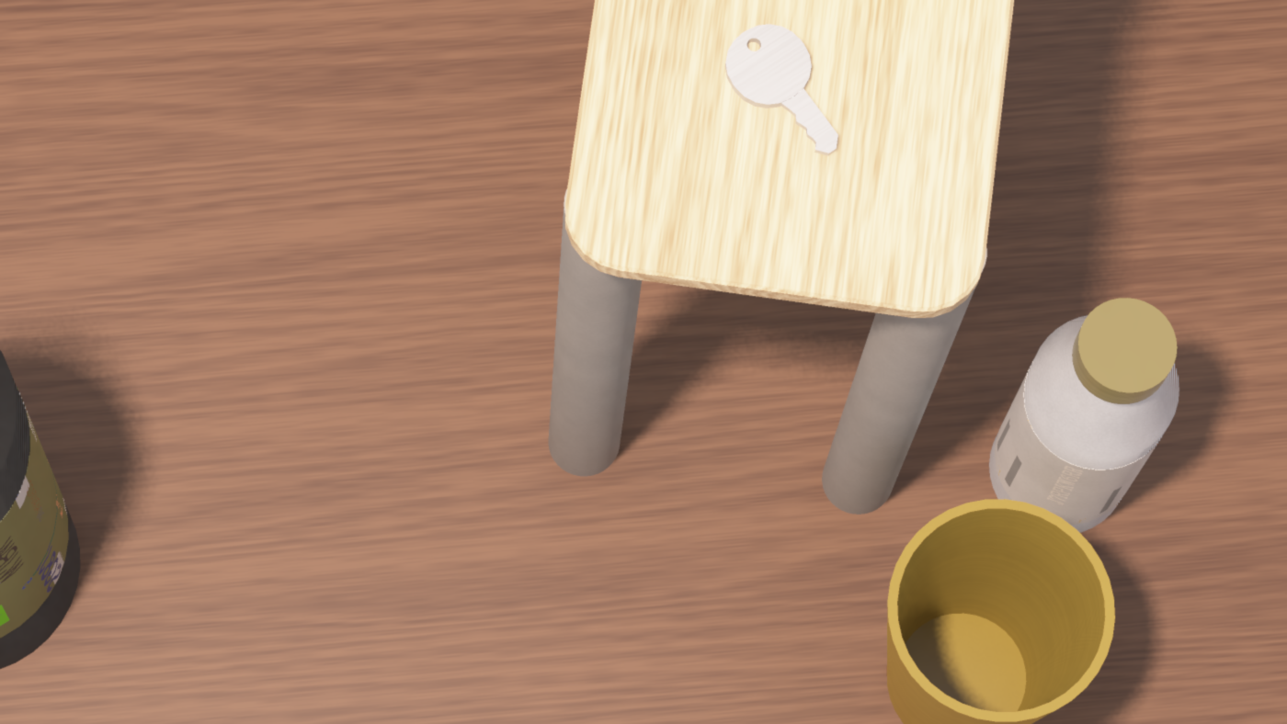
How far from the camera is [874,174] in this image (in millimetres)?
1065

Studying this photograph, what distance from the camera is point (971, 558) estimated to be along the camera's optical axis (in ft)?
4.042

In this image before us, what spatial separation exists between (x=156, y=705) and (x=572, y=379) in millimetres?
192

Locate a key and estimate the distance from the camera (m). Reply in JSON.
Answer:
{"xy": [779, 79], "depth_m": 1.068}

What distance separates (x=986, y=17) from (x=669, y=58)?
90 mm

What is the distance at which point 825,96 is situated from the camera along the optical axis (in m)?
1.070

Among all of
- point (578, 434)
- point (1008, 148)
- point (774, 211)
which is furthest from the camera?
point (1008, 148)

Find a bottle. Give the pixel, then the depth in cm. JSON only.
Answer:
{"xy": [1088, 412], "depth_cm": 118.4}

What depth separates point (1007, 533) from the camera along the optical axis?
1.209 meters

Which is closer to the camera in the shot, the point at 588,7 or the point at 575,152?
the point at 575,152

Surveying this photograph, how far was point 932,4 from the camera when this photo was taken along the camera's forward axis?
1080mm

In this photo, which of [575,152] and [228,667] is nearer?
[575,152]

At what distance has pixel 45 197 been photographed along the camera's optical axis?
4.317 ft

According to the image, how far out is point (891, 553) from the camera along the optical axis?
1293mm

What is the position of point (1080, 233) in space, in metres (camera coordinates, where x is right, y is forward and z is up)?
(0.151, 1.328, 0.044)

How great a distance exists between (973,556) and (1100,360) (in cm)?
9.8

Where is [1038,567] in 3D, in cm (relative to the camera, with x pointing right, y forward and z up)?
(12.5, 122.3, -6.5)

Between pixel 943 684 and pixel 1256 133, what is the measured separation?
22.8 centimetres

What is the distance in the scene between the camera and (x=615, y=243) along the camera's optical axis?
1.056 metres
